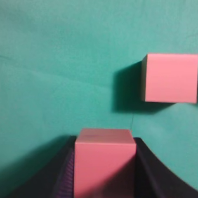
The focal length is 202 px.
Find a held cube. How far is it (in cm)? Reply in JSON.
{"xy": [103, 161], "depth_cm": 9.8}
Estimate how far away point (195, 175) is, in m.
0.153
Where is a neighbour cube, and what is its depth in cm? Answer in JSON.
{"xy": [171, 77], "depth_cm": 12.8}
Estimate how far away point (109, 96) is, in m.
0.160
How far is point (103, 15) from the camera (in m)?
0.161
